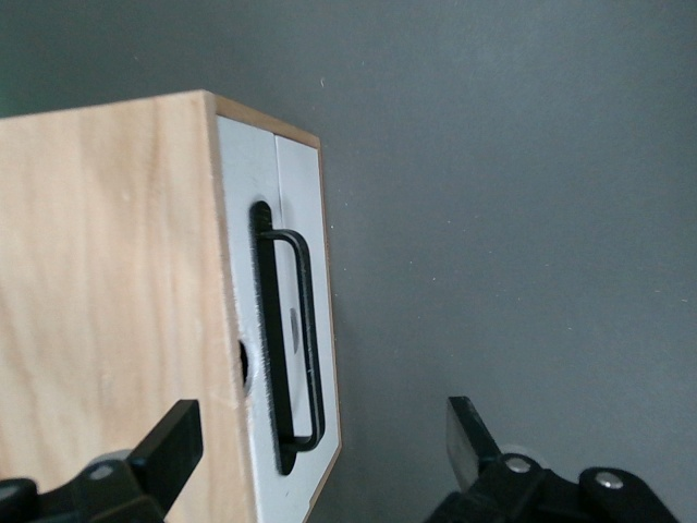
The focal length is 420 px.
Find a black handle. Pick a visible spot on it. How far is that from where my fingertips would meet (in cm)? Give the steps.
Where the fingertips would meet: at (325, 425), depth ≈ 16.4 cm
Black handle: at (291, 444), depth ≈ 32.1 cm
Ahead = object depth − fingertip depth = 32.1 − 16.4 = 15.7 cm
Right of the fingertips ≈ -3.6 cm
Down from the fingertips ≈ 7.4 cm
Total distance = √(ahead² + right² + down²) = √(15.7² + (-3.6)² + 7.4²) = 17.7 cm
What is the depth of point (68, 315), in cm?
28.9
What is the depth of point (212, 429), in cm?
27.2
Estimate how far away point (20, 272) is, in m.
0.294
